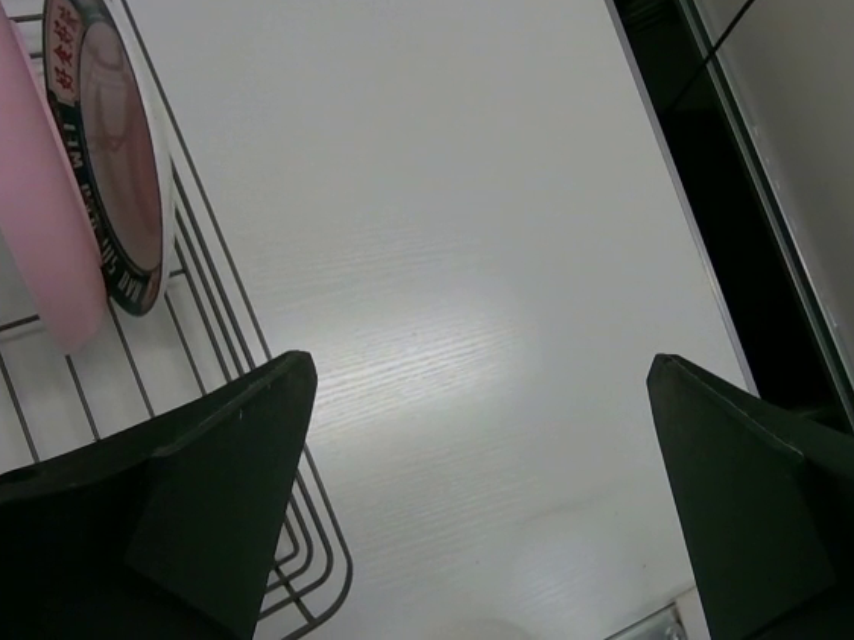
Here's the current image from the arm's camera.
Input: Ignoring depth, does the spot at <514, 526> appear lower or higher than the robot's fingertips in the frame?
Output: lower
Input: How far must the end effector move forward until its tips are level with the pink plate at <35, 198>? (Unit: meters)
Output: 0.096 meters
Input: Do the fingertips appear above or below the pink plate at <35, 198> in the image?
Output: below
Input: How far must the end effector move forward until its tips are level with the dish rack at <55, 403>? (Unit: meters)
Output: 0.098 meters
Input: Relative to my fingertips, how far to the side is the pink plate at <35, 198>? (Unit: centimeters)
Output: 17.2 centimeters to the left
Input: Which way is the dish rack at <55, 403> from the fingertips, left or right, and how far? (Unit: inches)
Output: 10.0 inches to the left
